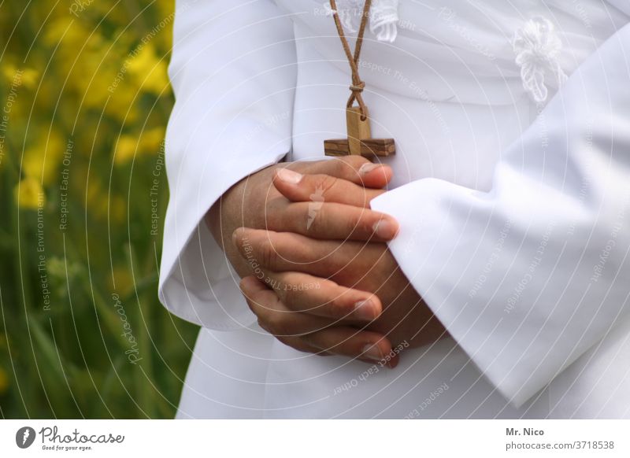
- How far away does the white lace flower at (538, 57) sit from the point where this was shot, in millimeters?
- Roughly 430 mm.
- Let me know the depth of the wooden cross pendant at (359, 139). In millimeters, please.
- 462 mm.
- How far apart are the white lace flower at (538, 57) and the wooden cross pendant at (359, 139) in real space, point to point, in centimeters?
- Somewhere around 8.2 cm.
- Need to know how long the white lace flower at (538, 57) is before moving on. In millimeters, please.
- Approximately 34 mm.
